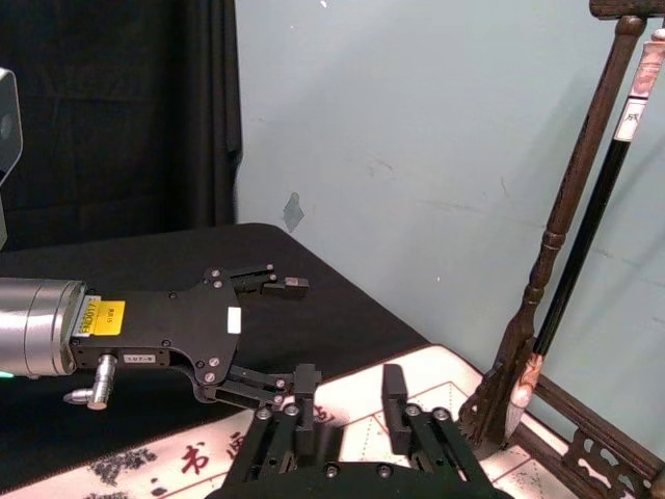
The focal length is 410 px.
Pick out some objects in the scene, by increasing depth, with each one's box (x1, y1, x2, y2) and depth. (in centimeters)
1. calligraphy brush: [505, 28, 665, 440], 18.6 cm
2. dark wooden brush stand: [459, 0, 665, 499], 24.8 cm
3. white calligraphy practice mat: [2, 346, 575, 499], 30.7 cm
4. black curtain: [0, 0, 241, 250], 85.4 cm

